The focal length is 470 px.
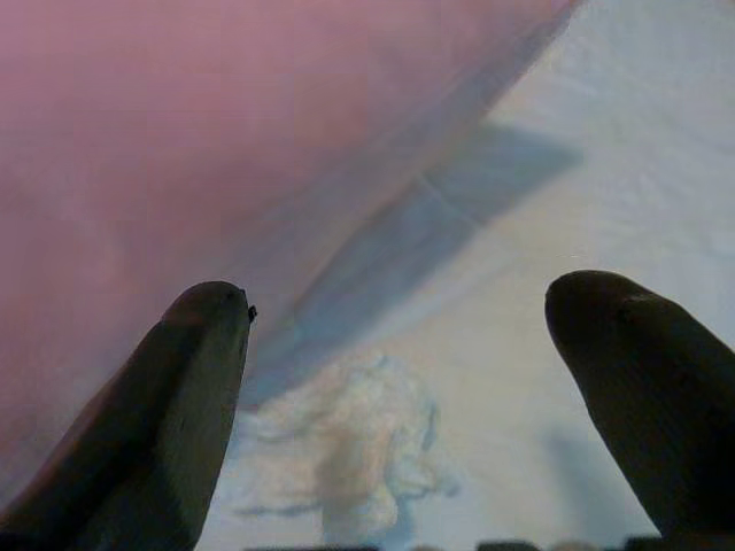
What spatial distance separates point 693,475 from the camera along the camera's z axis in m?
0.06

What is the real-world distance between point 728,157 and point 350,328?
258 mm

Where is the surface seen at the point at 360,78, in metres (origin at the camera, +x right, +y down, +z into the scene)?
(-0.002, -0.065, 0.153)

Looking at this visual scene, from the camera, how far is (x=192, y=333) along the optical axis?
0.07 metres

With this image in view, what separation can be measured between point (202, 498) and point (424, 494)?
0.12 meters

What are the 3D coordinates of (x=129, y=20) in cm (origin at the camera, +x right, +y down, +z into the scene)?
(-6.6, -7.2, 13.1)

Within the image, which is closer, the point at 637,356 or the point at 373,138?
the point at 637,356

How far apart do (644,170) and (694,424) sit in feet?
0.88

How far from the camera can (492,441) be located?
0.610 ft

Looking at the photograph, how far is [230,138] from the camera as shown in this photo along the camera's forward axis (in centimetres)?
13.4

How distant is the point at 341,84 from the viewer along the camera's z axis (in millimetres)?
150

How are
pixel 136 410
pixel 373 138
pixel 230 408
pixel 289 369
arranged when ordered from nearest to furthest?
pixel 136 410, pixel 230 408, pixel 373 138, pixel 289 369

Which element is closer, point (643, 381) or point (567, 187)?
point (643, 381)

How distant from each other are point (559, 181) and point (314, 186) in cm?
19.0

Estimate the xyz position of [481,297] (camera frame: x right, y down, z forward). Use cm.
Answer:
(5.8, 1.1, 23.1)

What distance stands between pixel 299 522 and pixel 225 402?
0.10m

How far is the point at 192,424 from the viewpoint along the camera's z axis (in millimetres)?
69

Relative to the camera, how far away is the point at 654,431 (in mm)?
70

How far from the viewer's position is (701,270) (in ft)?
0.76

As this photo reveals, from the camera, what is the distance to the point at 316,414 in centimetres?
18.9

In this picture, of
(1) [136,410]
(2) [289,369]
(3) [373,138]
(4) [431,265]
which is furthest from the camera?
(4) [431,265]

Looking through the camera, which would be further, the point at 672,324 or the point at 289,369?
the point at 289,369
